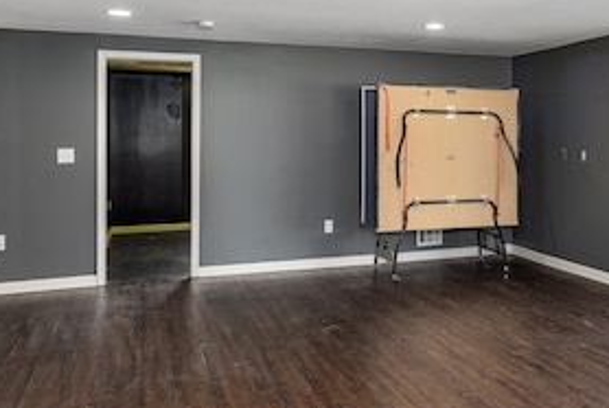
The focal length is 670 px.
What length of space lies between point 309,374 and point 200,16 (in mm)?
2740

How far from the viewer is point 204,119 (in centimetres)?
627

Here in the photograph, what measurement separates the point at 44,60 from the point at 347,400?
13.4 feet

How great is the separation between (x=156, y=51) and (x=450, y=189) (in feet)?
9.66

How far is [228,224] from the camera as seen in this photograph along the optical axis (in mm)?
6423

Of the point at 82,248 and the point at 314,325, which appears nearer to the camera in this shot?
the point at 314,325

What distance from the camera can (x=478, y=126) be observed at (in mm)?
6116

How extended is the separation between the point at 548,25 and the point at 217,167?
3216 mm

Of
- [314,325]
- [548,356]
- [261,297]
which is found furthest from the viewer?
[261,297]

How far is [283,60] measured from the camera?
6390 mm

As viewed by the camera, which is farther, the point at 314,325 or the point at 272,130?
the point at 272,130

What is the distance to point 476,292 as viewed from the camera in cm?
553

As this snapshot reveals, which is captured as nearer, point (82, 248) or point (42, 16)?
point (42, 16)

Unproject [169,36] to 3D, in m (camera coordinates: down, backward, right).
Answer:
(-1.51, -6.08, -1.17)

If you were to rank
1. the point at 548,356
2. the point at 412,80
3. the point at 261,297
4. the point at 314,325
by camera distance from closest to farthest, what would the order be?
the point at 548,356 → the point at 314,325 → the point at 261,297 → the point at 412,80

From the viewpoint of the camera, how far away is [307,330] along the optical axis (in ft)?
15.4

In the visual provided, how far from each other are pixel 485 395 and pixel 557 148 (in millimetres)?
3603

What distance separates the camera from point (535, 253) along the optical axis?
6712 millimetres

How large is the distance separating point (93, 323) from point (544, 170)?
14.1 feet

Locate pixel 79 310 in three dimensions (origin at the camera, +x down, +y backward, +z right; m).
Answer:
(0.76, -5.42, -1.63)

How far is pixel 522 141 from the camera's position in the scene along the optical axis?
6.78 meters

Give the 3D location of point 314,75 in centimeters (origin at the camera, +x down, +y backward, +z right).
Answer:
(-126, -646, 12)

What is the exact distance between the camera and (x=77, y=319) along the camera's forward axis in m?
5.18
